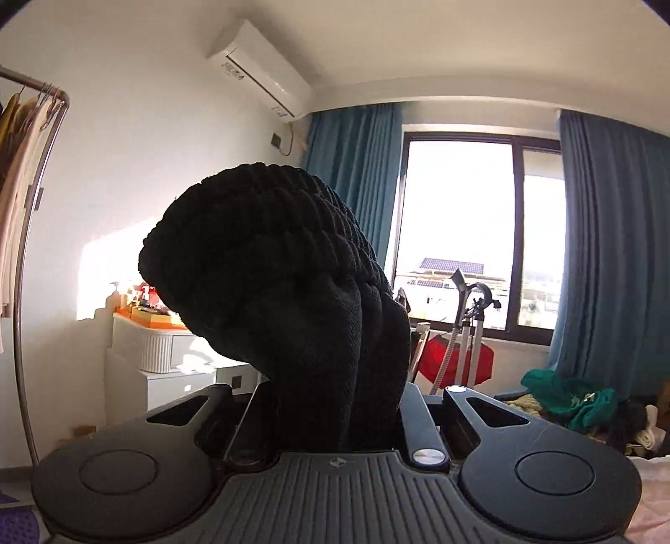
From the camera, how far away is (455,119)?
186.6cm

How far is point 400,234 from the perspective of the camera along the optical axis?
7.221 ft

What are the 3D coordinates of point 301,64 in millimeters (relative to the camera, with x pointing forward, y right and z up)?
(1777, -263, 1605)

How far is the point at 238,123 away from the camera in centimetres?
165.5

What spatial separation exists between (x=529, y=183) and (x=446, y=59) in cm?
98.7

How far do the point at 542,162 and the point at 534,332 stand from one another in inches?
46.10

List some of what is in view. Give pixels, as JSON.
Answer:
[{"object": "black knit garment", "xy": [277, 268]}, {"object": "window", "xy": [461, 226]}]

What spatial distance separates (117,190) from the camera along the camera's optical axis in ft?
3.585

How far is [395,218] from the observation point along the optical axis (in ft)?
6.809

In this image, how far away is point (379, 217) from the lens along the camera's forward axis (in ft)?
6.461

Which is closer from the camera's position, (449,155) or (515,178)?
(515,178)

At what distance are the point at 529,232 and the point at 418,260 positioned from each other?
809 millimetres

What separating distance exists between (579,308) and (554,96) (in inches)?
51.97

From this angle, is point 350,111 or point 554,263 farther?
point 350,111

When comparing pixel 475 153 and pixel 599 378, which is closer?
pixel 599 378

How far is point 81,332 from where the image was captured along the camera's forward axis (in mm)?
1014

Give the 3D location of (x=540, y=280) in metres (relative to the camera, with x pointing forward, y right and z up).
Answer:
(1.670, 1.264, 0.067)

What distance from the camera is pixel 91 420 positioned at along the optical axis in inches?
40.52
